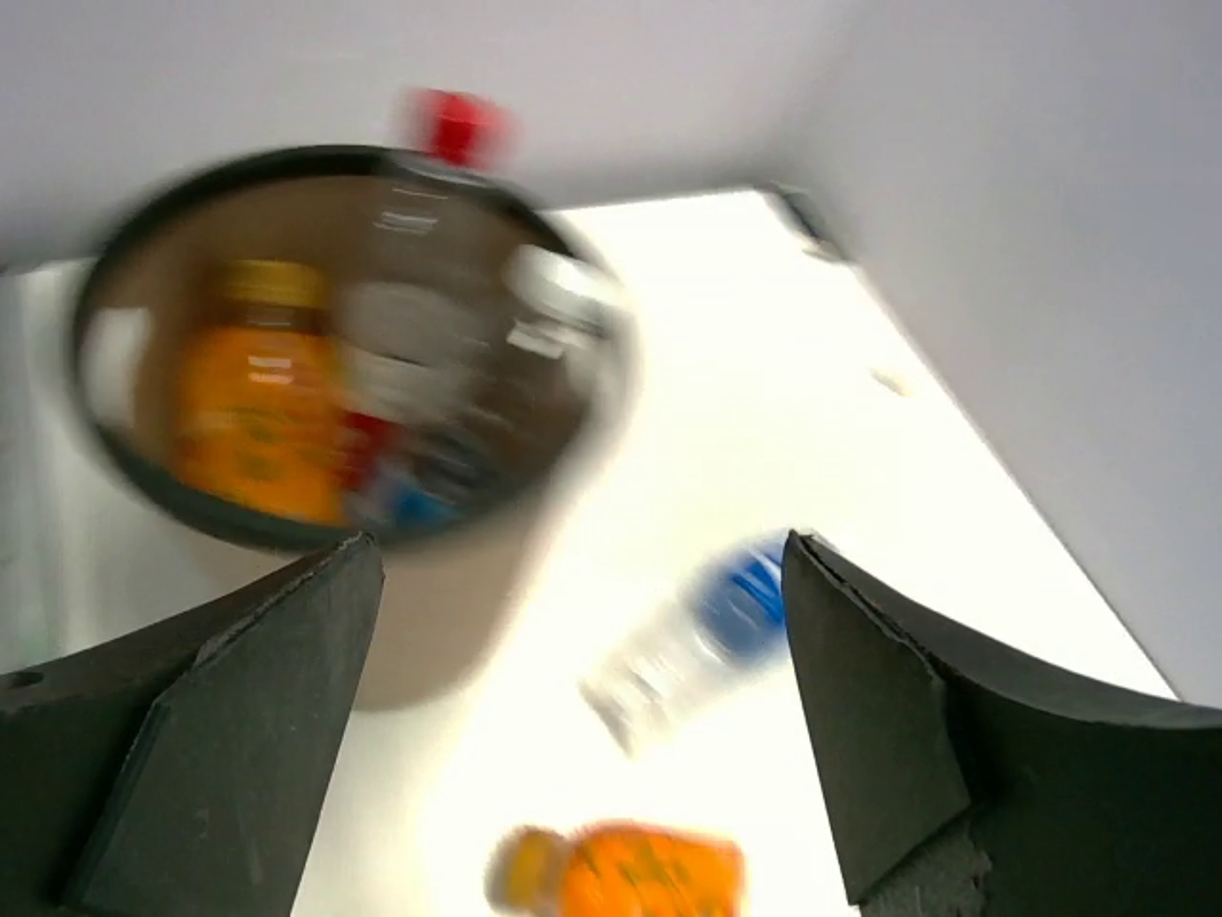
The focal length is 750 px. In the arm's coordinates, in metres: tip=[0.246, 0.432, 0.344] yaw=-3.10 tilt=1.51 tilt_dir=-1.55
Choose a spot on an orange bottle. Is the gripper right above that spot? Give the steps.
Orange bottle: pixel (256, 383)
Going straight down, the gripper lands at: (458, 837)
Offset right in the image ≈ -0.114 m
Offset up in the image ≈ 0.136 m
Image right, in the arm's axes = (cos(yaw), sin(yaw)) = (cos(-3.10), sin(-3.10)) = (-0.999, -0.042)
Image up, in the arm's axes = (-sin(yaw), cos(yaw)) = (0.042, -0.999)
Move = offset right · image right + offset up · image up = -0.114 · (-0.999, -0.042) + 0.136 · (0.042, -0.999) = (0.120, -0.131) m
Target = tip + move = (0.246, 0.432) + (0.120, -0.131) = (0.366, 0.301) m
Length of the move = √(0.120² + (-0.131)²) = 0.178 m
Lined up (within 0.02 m)? 0.178 ≥ 0.02, so no
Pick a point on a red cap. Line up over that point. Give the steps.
Red cap: pixel (464, 125)
Going straight down, the gripper lands at: (458, 837)
Offset right in the image ≈ -0.044 m
Offset up in the image ≈ 0.198 m
Image right, in the arm's axes = (cos(yaw), sin(yaw)) = (cos(-3.10), sin(-3.10)) = (-0.999, -0.042)
Image up, in the arm's axes = (-sin(yaw), cos(yaw)) = (0.042, -0.999)
Move = offset right · image right + offset up · image up = -0.044 · (-0.999, -0.042) + 0.198 · (0.042, -0.999) = (0.052, -0.196) m
Target = tip + move = (0.246, 0.432) + (0.052, -0.196) = (0.298, 0.236) m
Length of the move = √(0.052² + (-0.196)²) = 0.203 m
Lined up already (within 0.02 m)? 0.203 ≥ 0.02, so no
